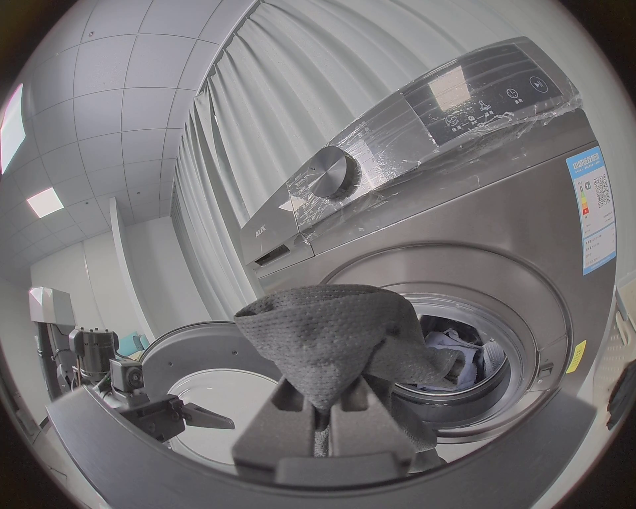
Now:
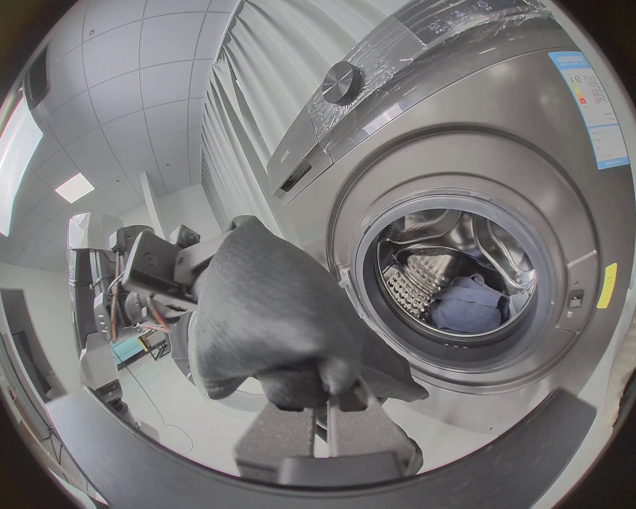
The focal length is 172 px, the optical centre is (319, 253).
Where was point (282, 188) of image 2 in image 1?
[257, 262]
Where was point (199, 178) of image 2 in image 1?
[169, 210]
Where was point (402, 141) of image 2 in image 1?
[392, 248]
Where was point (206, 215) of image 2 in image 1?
[173, 250]
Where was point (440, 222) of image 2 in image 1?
hidden
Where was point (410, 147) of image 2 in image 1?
[400, 254]
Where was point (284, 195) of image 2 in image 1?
[258, 269]
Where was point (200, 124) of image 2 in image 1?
[175, 156]
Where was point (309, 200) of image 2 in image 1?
[286, 282]
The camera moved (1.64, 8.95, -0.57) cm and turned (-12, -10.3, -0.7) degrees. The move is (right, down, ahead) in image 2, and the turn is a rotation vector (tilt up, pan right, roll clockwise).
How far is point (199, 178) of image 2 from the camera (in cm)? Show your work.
In image 1: (169, 210)
Lens distortion: too large to triangulate
Depth by eye ≈ 350.2 cm
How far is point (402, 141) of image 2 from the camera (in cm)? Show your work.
In image 1: (392, 248)
Lens distortion: too large to triangulate
Depth by eye ≈ 16.6 cm
